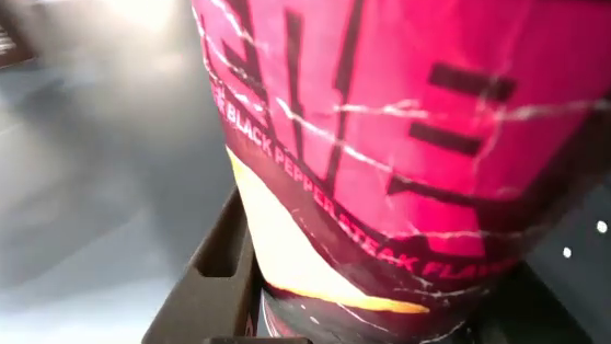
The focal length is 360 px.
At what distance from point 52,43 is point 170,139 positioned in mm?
187

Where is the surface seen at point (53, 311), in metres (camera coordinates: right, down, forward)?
(-0.131, 0.073, 0.188)

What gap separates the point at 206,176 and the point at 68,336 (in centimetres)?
11.2

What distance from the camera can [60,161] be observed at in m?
0.253

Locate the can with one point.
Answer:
(411, 147)

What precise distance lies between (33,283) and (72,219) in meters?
0.040

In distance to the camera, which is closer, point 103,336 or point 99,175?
point 103,336

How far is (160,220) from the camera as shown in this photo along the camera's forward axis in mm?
220

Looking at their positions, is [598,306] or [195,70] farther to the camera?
[195,70]

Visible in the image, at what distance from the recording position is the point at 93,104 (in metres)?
0.289

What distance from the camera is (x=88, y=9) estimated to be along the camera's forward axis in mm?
376

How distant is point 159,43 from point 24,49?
0.327 ft

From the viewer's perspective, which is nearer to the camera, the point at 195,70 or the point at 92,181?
the point at 92,181

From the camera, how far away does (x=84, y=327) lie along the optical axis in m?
0.183

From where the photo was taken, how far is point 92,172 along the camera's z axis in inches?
9.68

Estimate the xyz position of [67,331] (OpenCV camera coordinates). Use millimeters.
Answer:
(-120, 80, 182)

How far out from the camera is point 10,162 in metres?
0.254

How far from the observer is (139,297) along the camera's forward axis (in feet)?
0.626
